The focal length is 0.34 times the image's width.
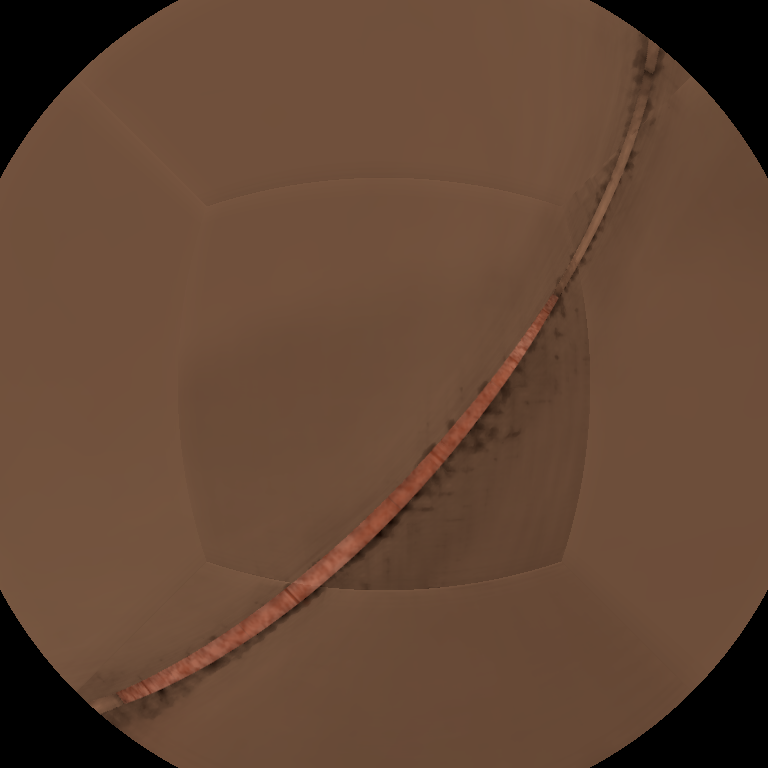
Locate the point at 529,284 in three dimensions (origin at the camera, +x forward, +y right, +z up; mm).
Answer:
(318, 208, 142)

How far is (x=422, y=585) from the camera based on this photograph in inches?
3.88

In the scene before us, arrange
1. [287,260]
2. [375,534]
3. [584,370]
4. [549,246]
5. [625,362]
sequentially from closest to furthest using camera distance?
[287,260] → [625,362] → [584,370] → [549,246] → [375,534]

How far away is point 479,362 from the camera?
1.266ft

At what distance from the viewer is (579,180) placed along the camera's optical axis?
189 mm

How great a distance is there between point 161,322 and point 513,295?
0.306 m

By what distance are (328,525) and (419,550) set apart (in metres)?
0.188

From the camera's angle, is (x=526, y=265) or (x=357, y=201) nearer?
(x=357, y=201)

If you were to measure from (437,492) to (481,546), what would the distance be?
1.072 feet

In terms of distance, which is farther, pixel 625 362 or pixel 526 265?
pixel 526 265

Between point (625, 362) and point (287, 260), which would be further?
point (625, 362)

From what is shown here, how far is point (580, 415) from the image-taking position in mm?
90

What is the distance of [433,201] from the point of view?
0.060 m

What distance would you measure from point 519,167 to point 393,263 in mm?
86

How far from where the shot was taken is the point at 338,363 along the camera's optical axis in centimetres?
8.1

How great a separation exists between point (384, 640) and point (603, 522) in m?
0.091

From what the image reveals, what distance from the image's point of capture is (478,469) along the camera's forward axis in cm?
23.3

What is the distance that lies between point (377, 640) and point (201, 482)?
0.094 metres

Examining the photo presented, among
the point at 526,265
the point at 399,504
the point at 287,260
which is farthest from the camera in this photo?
the point at 399,504

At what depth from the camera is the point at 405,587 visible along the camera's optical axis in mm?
114

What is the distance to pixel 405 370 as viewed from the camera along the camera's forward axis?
135mm

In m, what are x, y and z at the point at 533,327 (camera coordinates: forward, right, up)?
(1.850, 1.206, 0.456)

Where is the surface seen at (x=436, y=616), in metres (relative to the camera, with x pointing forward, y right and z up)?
(0.062, 0.017, -0.077)
